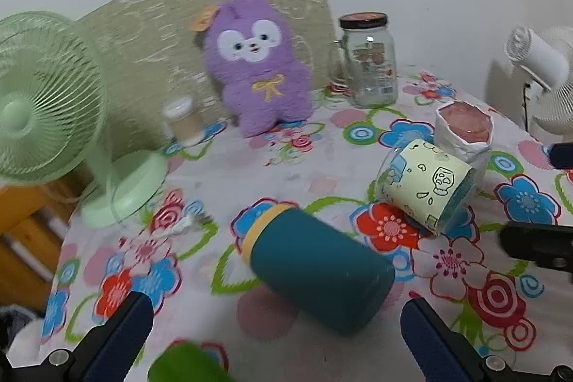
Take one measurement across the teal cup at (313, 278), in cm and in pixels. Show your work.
Physical size ≈ 6.4 cm
Opposite edges: (295, 307), (343, 233)
Apparent size = √((343 − 295)² + (307 − 233)²) = 88 px
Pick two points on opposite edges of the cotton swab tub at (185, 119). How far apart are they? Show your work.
Physical size ≈ 5.7 cm
Opposite edges: (169, 128), (201, 115)
Apparent size = √((201 − 169)² + (128 − 115)²) = 35 px
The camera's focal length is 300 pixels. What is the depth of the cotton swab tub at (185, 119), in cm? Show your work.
Depth = focal length × physical size ÷ apparent size = 300 × 5.7 ÷ 35 = 48.9 cm
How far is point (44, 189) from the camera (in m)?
0.438
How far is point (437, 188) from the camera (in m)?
0.210
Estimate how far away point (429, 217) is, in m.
0.218
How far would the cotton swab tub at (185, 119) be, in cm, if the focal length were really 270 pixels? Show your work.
Depth = focal length × physical size ÷ apparent size = 270 × 5.7 ÷ 35 = 44.0 cm
